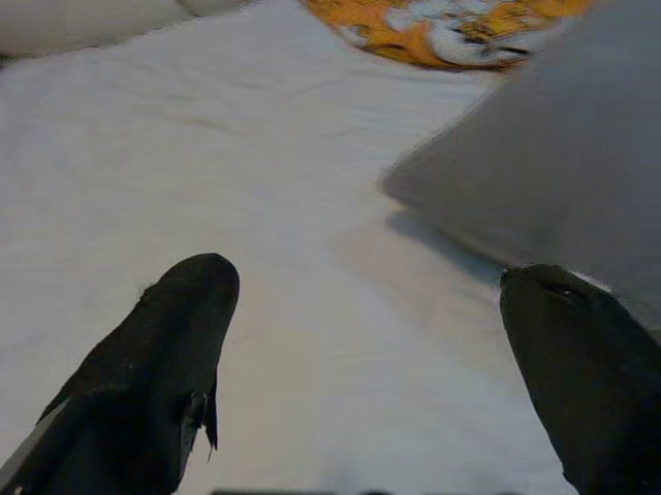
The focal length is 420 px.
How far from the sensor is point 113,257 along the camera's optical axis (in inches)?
16.23

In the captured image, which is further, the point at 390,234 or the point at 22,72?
the point at 22,72

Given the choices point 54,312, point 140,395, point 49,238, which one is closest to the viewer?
point 140,395

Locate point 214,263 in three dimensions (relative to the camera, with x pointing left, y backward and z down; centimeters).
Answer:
(2.6, -9.4, 0.3)

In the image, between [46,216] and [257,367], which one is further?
[46,216]

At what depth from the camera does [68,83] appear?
31.29 inches

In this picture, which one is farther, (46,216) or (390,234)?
(46,216)

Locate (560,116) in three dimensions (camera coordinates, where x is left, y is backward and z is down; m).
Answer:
(-0.148, -0.272, -0.088)

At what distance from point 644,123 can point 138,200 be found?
1.529ft

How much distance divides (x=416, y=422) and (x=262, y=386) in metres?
0.106

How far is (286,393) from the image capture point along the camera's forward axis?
289mm

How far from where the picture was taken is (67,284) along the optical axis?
15.44 inches

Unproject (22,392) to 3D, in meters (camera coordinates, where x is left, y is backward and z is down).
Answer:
(0.230, -0.313, 0.105)

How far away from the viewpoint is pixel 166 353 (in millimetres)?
65

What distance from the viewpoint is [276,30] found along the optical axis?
2.744ft

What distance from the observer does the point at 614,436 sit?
0.065 meters

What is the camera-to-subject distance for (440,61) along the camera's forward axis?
0.623 metres

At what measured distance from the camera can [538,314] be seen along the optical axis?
0.086m

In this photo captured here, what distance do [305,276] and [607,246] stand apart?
22.0 centimetres

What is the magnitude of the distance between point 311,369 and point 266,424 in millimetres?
47

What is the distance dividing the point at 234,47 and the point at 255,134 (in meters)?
0.355

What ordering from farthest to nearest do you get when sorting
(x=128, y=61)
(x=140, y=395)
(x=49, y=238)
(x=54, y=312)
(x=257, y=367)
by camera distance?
(x=128, y=61)
(x=49, y=238)
(x=54, y=312)
(x=257, y=367)
(x=140, y=395)

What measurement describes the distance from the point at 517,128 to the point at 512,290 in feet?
0.744
